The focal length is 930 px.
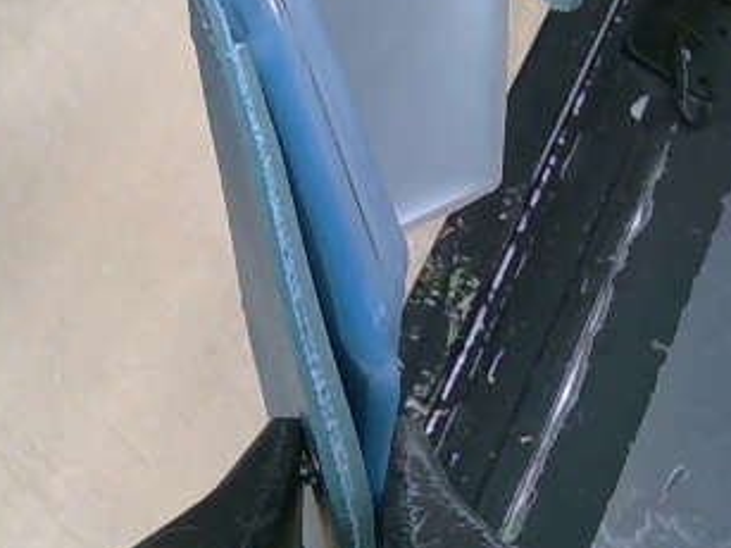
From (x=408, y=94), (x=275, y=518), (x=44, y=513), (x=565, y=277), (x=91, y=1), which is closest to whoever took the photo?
(x=275, y=518)

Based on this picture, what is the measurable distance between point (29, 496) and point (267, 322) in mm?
353

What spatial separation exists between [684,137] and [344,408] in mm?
508

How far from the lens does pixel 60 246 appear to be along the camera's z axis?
46.1cm

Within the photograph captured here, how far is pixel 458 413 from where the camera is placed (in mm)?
493

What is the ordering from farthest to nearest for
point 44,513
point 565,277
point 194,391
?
point 565,277
point 194,391
point 44,513

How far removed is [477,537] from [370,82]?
9.5 centimetres

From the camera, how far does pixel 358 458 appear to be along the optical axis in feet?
0.36

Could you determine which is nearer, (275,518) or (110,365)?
(275,518)

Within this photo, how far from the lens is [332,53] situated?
0.382ft

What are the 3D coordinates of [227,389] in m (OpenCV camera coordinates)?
(-0.069, 0.058, 0.467)

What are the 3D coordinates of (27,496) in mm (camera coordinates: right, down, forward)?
(-156, 103, 432)

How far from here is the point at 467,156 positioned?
0.19 metres

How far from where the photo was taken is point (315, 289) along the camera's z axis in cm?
11.0

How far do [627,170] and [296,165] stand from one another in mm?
475

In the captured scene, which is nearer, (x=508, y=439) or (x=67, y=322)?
(x=67, y=322)

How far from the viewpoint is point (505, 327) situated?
512 mm

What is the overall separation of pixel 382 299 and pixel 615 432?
0.43 metres

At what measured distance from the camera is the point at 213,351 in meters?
0.47

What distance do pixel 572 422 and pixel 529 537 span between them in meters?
0.07

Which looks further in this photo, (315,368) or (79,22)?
(79,22)

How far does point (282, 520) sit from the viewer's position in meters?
0.10

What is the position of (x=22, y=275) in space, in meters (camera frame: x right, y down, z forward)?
(-0.165, 0.001, 0.453)
